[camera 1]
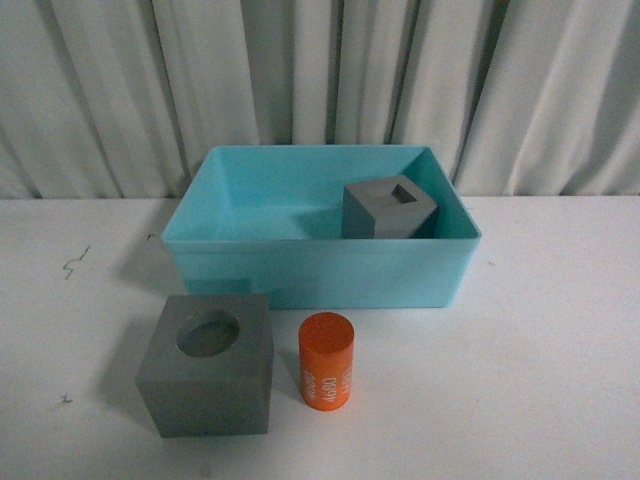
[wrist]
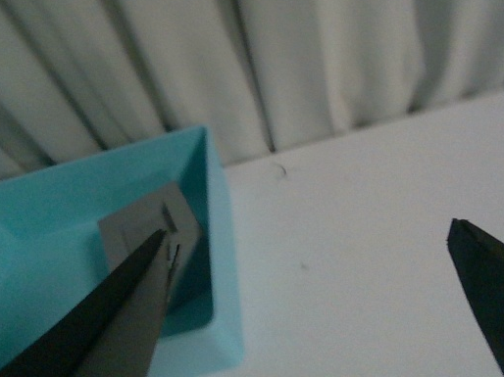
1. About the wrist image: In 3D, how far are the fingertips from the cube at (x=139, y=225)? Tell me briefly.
Something like 316mm.
